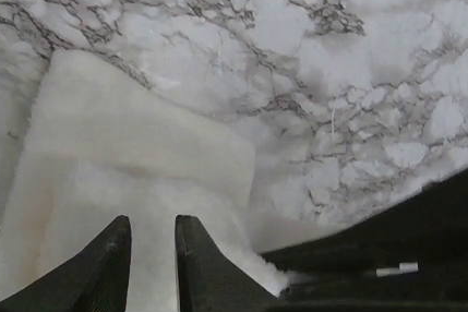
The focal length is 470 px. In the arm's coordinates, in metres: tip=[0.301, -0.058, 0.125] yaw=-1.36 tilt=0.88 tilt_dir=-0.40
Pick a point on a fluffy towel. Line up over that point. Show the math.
Fluffy towel: at (124, 155)
Going straight down, the gripper lands at: (40, 172)
Gap right in the picture ≈ 0.047 m
Gap up in the picture ≈ 0.003 m
Picture right, in the arm's axes = (cos(yaw), sin(yaw)) = (cos(-1.36), sin(-1.36)) = (0.209, -0.978)
Picture up, in the arm's axes = (-sin(yaw), cos(yaw)) = (0.978, 0.209)
Move = gap right × picture right + gap up × picture up = 0.047 × (0.209, -0.978) + 0.003 × (0.978, 0.209) = (0.013, -0.045) m
Goal = tip + move = (0.301, -0.058) + (0.013, -0.045) = (0.314, -0.103) m
Length of the move = √(0.013² + (-0.045)²) = 0.047 m
Already lined up (within 0.02 m)? 0.047 ≥ 0.02, so no
